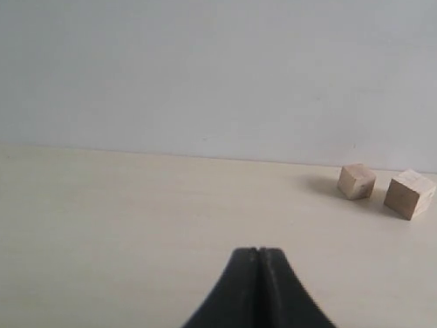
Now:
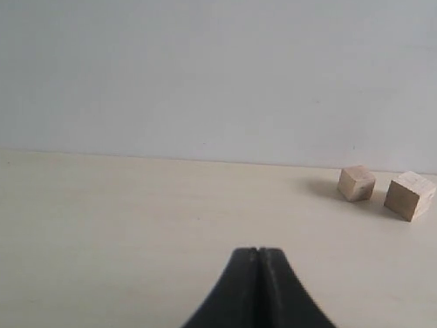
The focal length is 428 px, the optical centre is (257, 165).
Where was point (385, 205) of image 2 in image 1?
[385, 203]
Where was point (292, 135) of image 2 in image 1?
[293, 133]
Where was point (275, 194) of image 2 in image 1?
[275, 191]
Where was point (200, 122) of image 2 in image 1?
[200, 119]
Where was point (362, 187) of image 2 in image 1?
[362, 186]
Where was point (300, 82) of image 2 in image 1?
[301, 80]
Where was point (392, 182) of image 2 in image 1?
[393, 181]
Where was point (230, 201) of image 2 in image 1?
[230, 198]
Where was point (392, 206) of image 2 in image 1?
[392, 204]
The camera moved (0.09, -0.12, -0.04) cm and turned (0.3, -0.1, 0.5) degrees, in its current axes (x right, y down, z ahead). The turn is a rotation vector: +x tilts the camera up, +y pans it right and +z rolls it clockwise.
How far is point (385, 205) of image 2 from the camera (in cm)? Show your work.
Same point in image 1: (385, 203)
Lens distortion: small
Without the rotation = (385, 203) rotated by (-0.3, 0.1, -0.5) degrees = (386, 204)
Disparity in x = 386 - 385 = 1 px, too small to triangulate
Depth: about 67.1 cm
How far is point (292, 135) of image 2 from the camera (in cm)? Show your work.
Same point in image 1: (293, 133)
Lens distortion: small
Without the rotation = (293, 133) rotated by (-0.3, 0.1, -0.5) degrees = (293, 135)
Disparity in x = 293 - 292 = 1 px, too small to triangulate
Depth: about 71.2 cm
